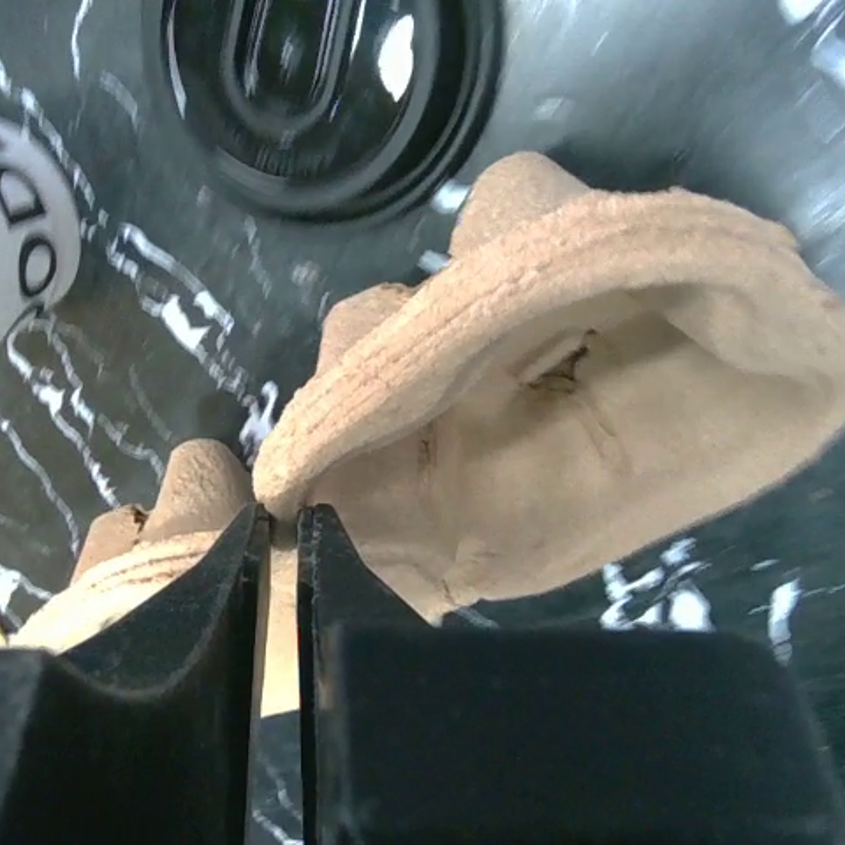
Question: Side of the black lid with respect to the end effector: left or right?
Answer: Right

Question: Robot self-check: advance 7.9 inches in gripper direction; still short of the black lid?
Answer: Nope

